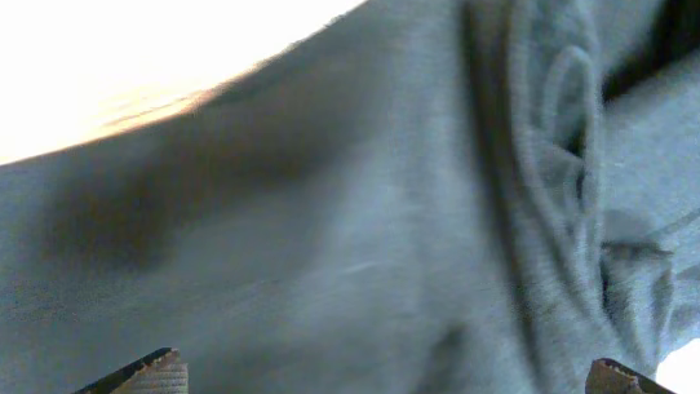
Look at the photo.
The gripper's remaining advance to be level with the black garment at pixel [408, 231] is 7.9 centimetres.
